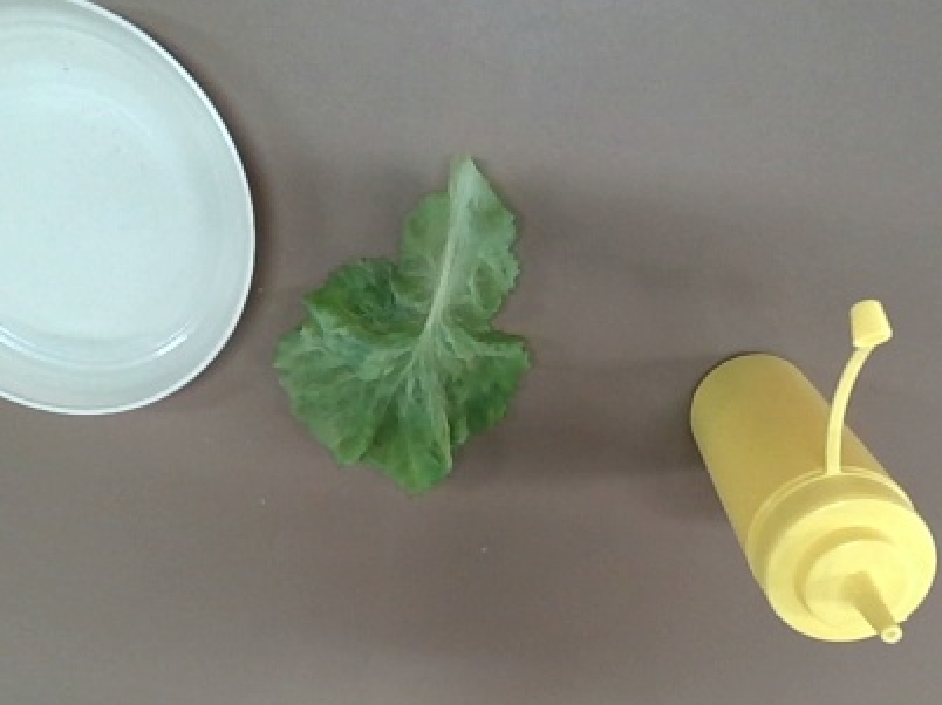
**If this photo were rotated a full 360 degrees, would the yellow bottle near (835, 542) end up to the right or left of the leaf?**
right

**If the aim is to nudge the leaf so it ends up further from the yellow bottle near (835, 542), should the gripper contact the leaf on its right or left side from the camera's perspective?**
right

**If the image were mirrored left to right before planning, on which side, right or left, would the white plate near (43, 190) appear?**
right

